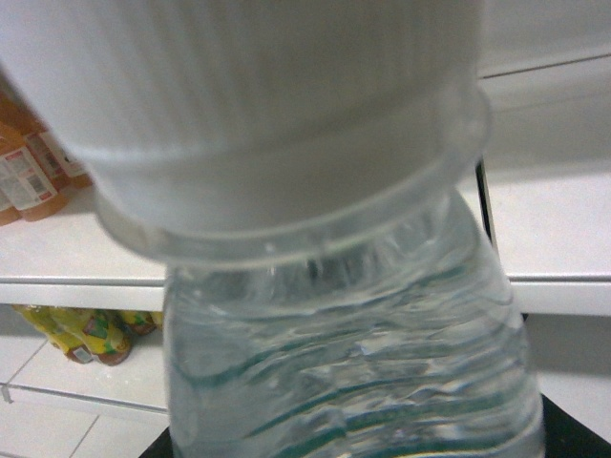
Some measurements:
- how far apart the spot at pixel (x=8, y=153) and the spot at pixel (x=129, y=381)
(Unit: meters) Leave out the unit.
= 0.423
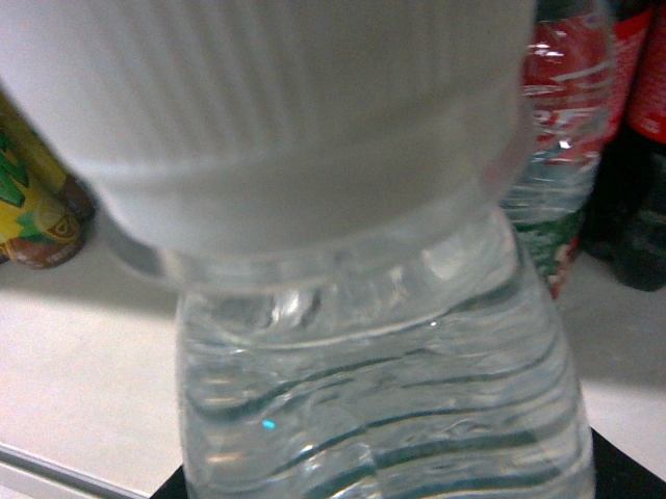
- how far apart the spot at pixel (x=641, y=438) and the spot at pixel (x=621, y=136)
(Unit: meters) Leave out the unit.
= 0.152
